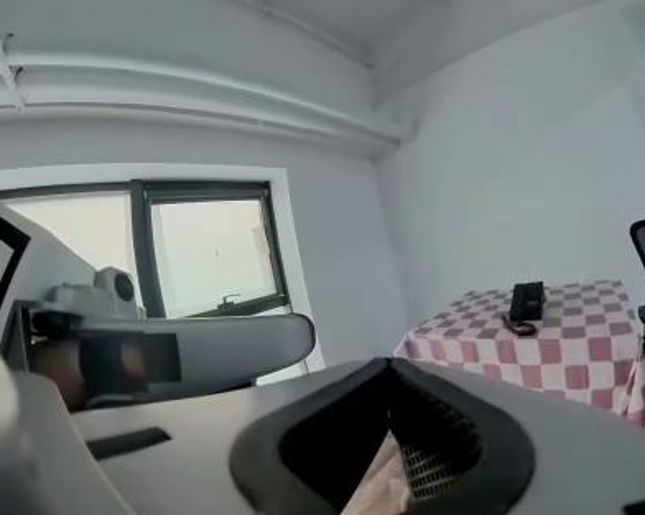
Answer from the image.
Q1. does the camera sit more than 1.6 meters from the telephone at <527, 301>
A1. nope

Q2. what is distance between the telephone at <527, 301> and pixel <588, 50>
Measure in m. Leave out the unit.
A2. 1.80

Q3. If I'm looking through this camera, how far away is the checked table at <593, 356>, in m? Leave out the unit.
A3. 0.40

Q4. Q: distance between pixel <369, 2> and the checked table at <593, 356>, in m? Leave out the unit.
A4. 2.99

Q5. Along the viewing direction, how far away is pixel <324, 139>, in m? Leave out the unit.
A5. 1.83

